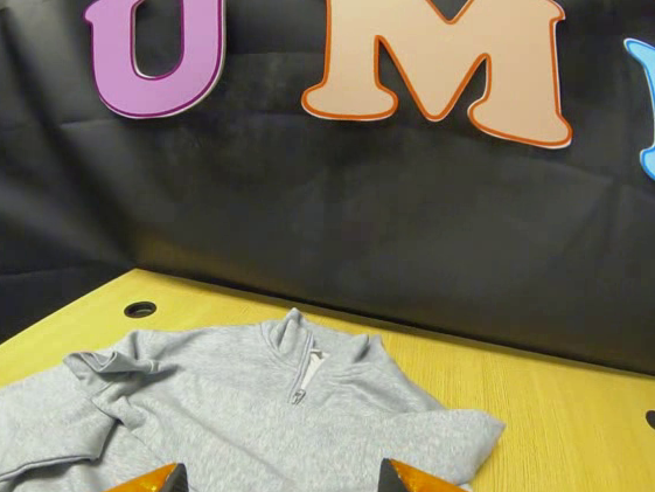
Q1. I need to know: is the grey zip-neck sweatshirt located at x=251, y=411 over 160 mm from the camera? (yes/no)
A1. yes

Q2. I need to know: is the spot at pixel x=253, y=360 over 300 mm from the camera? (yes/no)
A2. yes

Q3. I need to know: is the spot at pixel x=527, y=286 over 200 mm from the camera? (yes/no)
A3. yes

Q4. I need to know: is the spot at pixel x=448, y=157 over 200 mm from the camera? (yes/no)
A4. yes

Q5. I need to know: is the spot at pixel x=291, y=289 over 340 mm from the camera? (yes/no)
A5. yes

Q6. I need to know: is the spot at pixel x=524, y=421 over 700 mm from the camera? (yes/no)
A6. no

